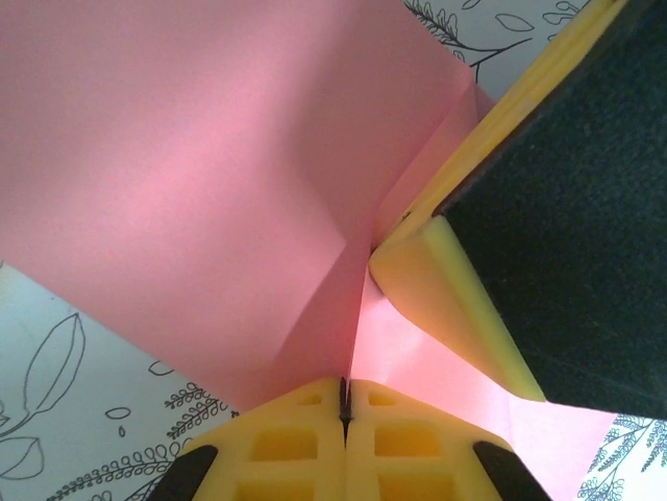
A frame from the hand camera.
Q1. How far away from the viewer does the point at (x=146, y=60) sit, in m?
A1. 0.08 meters

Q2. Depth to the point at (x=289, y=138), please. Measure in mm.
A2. 91 millimeters

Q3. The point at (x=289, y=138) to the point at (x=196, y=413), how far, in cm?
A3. 6 centimeters

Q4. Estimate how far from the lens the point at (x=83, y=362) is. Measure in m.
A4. 0.08 meters

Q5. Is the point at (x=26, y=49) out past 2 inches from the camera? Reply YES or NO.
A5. YES

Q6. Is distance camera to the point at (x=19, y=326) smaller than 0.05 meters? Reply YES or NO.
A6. NO

